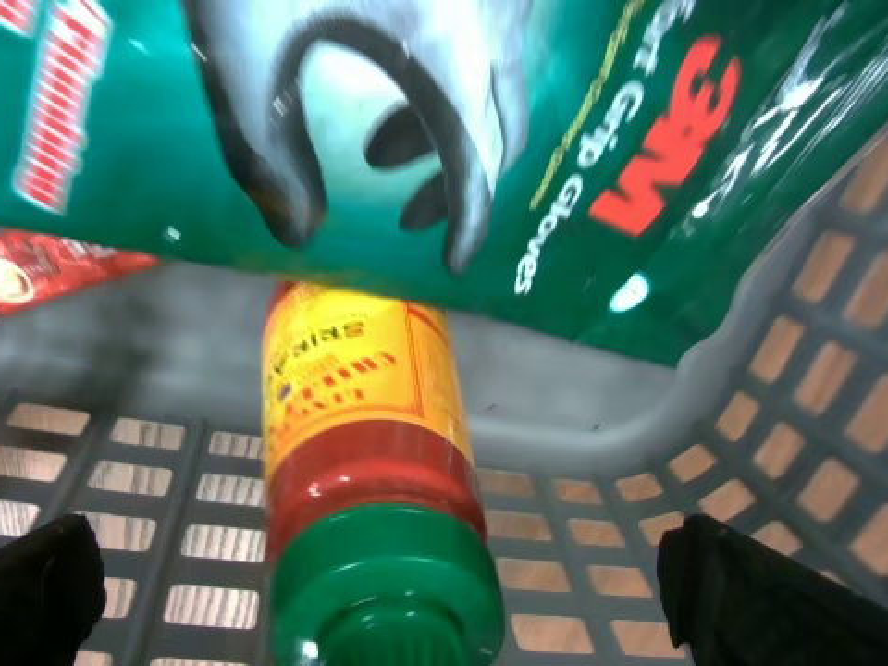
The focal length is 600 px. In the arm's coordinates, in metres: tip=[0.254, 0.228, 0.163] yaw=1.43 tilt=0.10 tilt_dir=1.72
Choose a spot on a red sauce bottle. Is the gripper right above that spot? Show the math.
Red sauce bottle: at (365, 419)
Where the gripper would land: (384, 545)
Error right in the image ≈ -0.001 m
Error up in the image ≈ 0.005 m
Image right, in the arm's axes = (cos(yaw), sin(yaw)) = (cos(1.43), sin(1.43)) = (0.140, 0.990)
Image up, in the arm's axes = (-sin(yaw), cos(yaw)) = (-0.990, 0.140)
Move = error right · image right + error up · image up = -0.001 · (0.140, 0.990) + 0.005 · (-0.990, 0.140) = (-0.005, 0.000) m
New position = tip + move = (0.254, 0.228) + (-0.005, 0.000) = (0.249, 0.228) m
Length of the move = √((-0.005)² + 0.000²) = 0.005 m
Lined up (within 0.02 m)? 0.005 < 0.02, so yes
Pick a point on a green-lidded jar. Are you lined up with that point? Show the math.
Green-lidded jar: at (385, 583)
Where the gripper would land: (384, 545)
Error right in the image ≈ 0.001 m
Error up in the image ≈ -0.004 m
Image right, in the arm's axes = (cos(yaw), sin(yaw)) = (cos(1.43), sin(1.43)) = (0.140, 0.990)
Image up, in the arm's axes = (-sin(yaw), cos(yaw)) = (-0.990, 0.140)
Move = error right · image right + error up · image up = 0.001 · (0.140, 0.990) + (-0.004) · (-0.990, 0.140) = (0.004, 0.000) m
New position = tip + move = (0.254, 0.228) + (0.004, 0.000) = (0.258, 0.228) m
Length of the move = √(0.004² + 0.000²) = 0.004 m
Lined up (within 0.02 m)? 0.004 < 0.02, so yes
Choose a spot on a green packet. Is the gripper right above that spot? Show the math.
Green packet: at (539, 163)
Where the gripper would land: (384, 545)
Error right in the image ≈ 0.049 m
Error up in the image ≈ 0.046 m
Image right, in the arm's axes = (cos(yaw), sin(yaw)) = (cos(1.43), sin(1.43)) = (0.140, 0.990)
Image up, in the arm's axes = (-sin(yaw), cos(yaw)) = (-0.990, 0.140)
Move = error right · image right + error up · image up = 0.049 · (0.140, 0.990) + 0.046 · (-0.990, 0.140) = (-0.039, 0.055) m
New position = tip + move = (0.254, 0.228) + (-0.039, 0.055) = (0.215, 0.283) m
Length of the move = √((-0.039)² + 0.055²) = 0.067 m
Lined up (within 0.02 m)? 0.067 ≥ 0.02, so no
